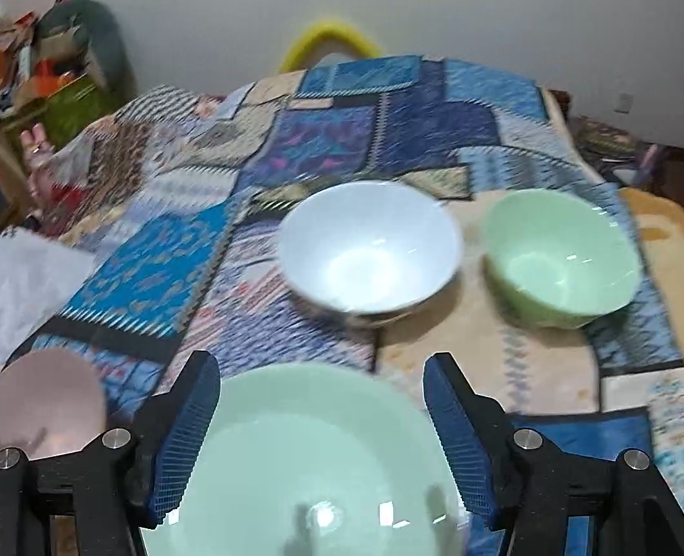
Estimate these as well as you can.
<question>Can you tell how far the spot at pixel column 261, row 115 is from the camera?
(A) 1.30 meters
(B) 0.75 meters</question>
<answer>(B) 0.75 meters</answer>
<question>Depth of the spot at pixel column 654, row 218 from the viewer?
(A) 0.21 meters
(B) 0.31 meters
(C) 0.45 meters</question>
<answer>(B) 0.31 meters</answer>
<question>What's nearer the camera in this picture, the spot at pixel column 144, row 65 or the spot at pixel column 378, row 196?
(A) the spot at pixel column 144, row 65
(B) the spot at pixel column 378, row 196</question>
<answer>(B) the spot at pixel column 378, row 196</answer>
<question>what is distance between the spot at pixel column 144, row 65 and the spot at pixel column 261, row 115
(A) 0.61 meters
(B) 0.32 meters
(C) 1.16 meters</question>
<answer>(C) 1.16 meters</answer>
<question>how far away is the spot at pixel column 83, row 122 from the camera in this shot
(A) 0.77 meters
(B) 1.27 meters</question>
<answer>(B) 1.27 meters</answer>
